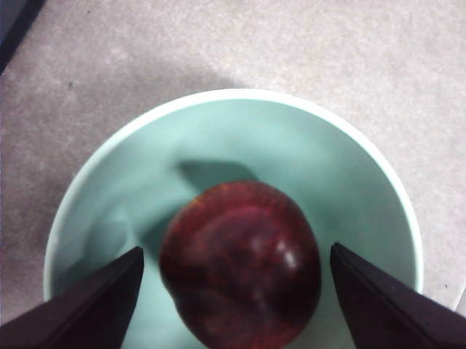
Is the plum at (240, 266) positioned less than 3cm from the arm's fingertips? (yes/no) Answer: yes
